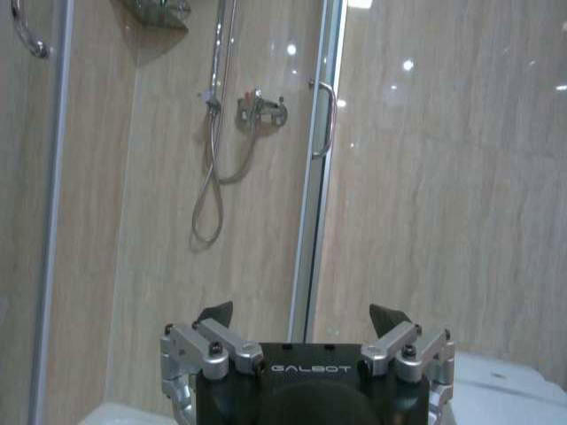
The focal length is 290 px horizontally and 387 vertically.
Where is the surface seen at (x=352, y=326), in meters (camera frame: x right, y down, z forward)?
(0.260, 0.346, 1.177)

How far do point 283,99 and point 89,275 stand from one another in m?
0.923

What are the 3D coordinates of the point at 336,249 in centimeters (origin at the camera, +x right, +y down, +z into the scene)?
(19.7, 11.2, 119.0)

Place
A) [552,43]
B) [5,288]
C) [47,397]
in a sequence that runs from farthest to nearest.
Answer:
1. [552,43]
2. [47,397]
3. [5,288]

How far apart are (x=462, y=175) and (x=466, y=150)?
0.250ft

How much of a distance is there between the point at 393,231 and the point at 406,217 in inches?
2.58

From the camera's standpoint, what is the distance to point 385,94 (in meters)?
1.188

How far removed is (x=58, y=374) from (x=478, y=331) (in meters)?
1.565

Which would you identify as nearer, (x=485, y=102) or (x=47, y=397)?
(x=47, y=397)

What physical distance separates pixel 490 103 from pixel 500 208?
0.318 meters

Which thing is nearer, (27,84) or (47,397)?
(27,84)

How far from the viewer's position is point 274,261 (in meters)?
1.205

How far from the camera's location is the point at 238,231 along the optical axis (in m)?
1.217

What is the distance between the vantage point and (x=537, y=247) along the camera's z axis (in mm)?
1133

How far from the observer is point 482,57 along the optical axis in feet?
3.805

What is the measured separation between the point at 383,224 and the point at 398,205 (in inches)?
3.26

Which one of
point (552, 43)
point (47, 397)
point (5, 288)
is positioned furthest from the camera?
point (552, 43)

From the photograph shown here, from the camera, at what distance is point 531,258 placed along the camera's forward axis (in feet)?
3.719

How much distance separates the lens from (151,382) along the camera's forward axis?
1228mm

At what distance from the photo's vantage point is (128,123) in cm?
124.7

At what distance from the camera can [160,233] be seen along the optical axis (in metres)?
1.236

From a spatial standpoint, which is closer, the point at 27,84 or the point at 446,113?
the point at 27,84

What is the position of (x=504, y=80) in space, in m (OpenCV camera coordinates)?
(0.861, -0.394, 1.153)
